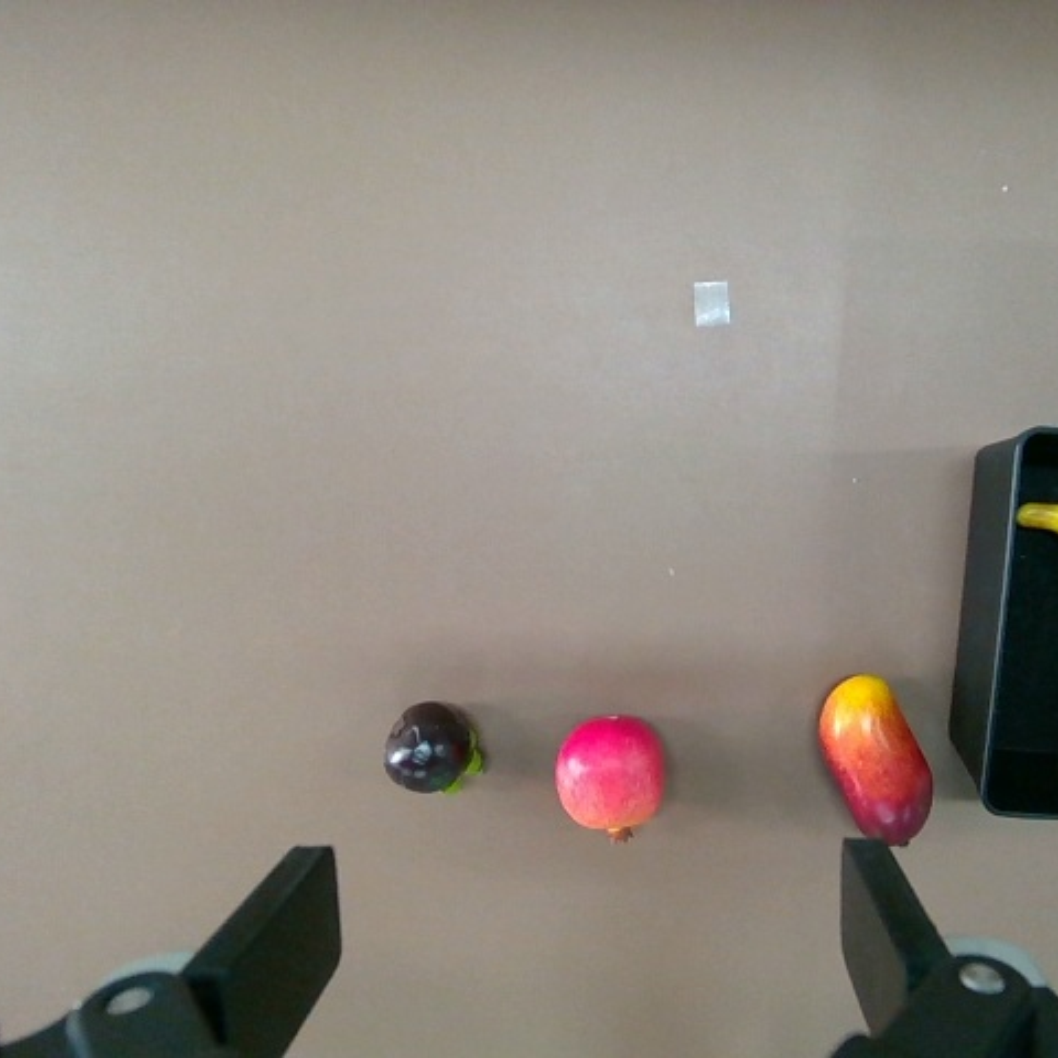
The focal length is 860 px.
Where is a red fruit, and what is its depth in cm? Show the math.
Pixel: (609, 772)
Edges: (610, 717), (610, 838)
Size in the image = 838 − 717 = 121 px
True size ≈ 8.1 cm
Depth = focal length × true size / size in the image = 860 × 8.1 / 121 = 57.6 cm
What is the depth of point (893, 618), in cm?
61.9
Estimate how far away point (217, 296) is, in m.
0.61
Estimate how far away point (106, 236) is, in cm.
61.0
